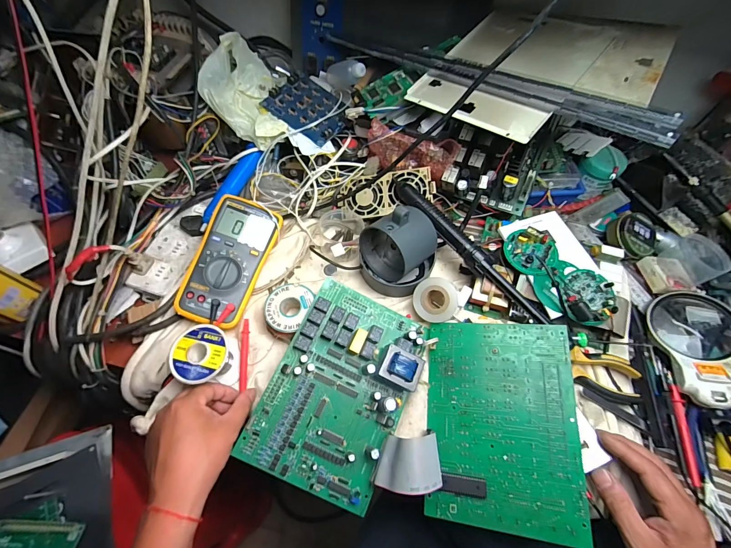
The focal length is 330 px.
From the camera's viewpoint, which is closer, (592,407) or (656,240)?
(592,407)

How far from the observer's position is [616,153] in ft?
1.66

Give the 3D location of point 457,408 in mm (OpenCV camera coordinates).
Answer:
(111, 162, 401)

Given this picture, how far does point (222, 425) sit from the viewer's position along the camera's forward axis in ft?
1.14

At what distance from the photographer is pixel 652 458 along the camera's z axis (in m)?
0.34

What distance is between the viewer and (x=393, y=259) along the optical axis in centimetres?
46.9

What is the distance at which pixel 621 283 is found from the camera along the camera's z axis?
448mm

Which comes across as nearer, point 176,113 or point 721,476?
point 721,476

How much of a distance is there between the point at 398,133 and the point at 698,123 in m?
0.49

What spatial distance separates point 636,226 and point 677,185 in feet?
0.33

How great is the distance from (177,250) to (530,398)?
1.692 ft

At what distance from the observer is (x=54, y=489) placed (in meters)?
0.48

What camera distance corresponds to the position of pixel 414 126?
1.592ft

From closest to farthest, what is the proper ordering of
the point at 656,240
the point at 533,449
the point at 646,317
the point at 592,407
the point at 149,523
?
the point at 149,523 → the point at 533,449 → the point at 592,407 → the point at 646,317 → the point at 656,240

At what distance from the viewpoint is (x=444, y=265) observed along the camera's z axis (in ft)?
1.66

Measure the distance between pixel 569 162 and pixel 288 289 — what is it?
19.13 inches

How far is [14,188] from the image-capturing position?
0.47 metres

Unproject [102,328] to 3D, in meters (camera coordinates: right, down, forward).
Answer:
(-0.352, 0.073, 0.448)

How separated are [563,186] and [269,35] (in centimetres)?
59.8

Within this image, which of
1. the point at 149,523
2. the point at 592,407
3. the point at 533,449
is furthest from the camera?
the point at 592,407

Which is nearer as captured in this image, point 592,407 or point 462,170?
point 592,407

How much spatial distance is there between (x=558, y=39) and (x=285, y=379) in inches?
22.36

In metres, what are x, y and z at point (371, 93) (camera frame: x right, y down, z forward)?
(0.009, -0.269, 0.500)
